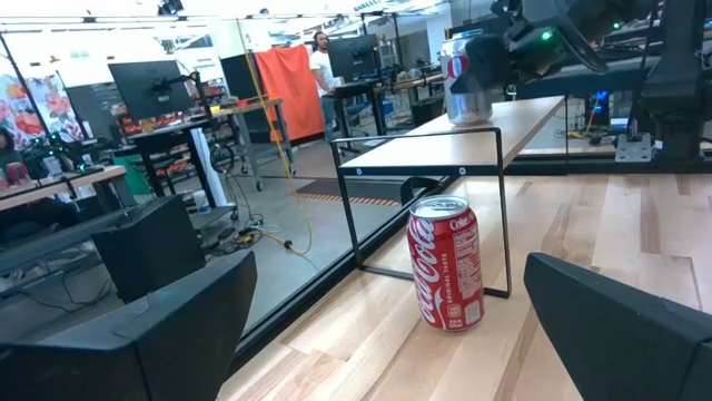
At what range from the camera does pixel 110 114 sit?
12.906ft

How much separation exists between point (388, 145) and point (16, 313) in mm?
3335

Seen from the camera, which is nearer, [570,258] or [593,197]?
[570,258]

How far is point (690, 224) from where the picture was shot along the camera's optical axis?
434 mm

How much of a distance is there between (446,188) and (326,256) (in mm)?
1798

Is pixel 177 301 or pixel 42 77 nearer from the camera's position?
pixel 177 301

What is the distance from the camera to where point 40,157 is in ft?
7.597

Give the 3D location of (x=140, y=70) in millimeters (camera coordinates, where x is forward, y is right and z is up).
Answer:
(2707, -1658, 1013)

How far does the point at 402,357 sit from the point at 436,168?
186 mm

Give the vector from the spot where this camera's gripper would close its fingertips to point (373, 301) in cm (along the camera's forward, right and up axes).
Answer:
(31.6, 0.6, -9.5)

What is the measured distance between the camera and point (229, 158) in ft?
15.637

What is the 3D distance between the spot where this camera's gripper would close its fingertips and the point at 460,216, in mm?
215

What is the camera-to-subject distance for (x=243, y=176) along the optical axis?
5.168 metres

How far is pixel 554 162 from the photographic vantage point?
0.668 m

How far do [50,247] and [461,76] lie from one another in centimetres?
269.4

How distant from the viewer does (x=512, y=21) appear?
1.435 ft

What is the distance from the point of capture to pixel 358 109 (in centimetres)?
508.9

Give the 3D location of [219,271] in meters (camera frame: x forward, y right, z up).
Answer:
(0.087, -0.034, -0.016)

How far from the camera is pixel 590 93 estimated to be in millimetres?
710

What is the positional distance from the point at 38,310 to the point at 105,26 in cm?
311.2

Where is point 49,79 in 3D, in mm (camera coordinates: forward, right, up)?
(3512, -3053, 1228)

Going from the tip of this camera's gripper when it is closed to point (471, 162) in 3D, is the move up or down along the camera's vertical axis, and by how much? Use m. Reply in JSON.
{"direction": "up", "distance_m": 0.060}

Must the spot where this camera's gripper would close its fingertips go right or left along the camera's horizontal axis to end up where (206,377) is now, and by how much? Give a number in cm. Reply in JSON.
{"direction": "left", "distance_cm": 4.4}

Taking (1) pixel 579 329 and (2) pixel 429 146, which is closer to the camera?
(1) pixel 579 329

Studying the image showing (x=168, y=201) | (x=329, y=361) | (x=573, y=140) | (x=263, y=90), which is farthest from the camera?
(x=263, y=90)

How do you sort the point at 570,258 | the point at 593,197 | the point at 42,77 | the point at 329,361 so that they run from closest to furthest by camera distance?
1. the point at 329,361
2. the point at 570,258
3. the point at 593,197
4. the point at 42,77

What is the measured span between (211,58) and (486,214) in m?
4.931
